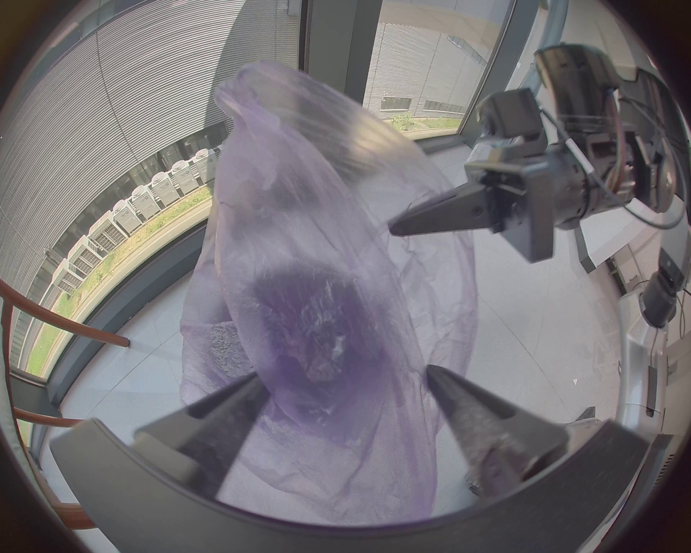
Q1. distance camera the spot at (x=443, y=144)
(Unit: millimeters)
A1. Estimated at 1006 millimeters.

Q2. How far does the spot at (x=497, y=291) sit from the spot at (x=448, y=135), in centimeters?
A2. That's roughly 126 centimeters.

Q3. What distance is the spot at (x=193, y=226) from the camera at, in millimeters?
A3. The camera is 443 millimeters from the spot at (x=193, y=226).

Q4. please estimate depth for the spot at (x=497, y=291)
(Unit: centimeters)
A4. 53 centimeters.

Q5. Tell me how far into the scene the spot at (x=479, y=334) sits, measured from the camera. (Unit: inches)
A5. The spot at (x=479, y=334) sits about 18 inches away.

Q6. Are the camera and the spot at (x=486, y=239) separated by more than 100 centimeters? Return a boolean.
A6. False

